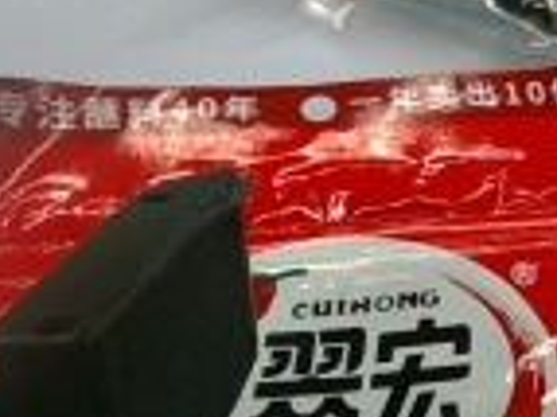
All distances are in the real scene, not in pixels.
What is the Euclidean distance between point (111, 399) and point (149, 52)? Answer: The distance of point (111, 399) from point (149, 52) is about 17.9 cm.
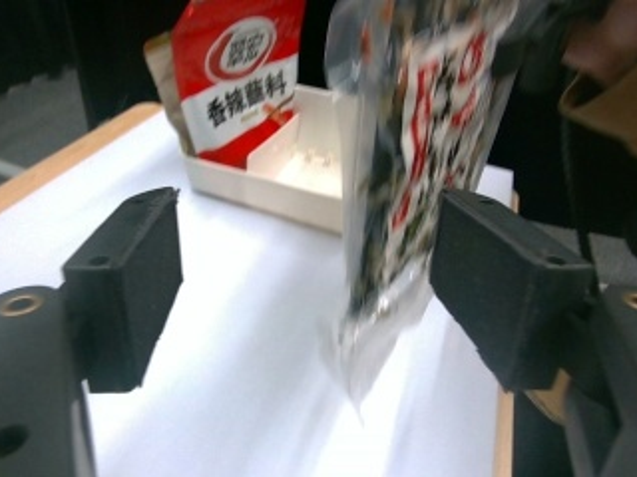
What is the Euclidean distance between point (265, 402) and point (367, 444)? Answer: The distance of point (265, 402) from point (367, 444) is about 7.4 cm.
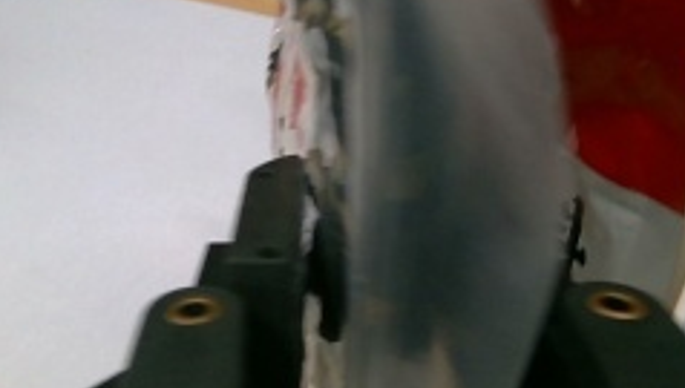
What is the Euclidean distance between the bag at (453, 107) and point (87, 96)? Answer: The distance of the bag at (453, 107) from point (87, 96) is about 44.3 cm.
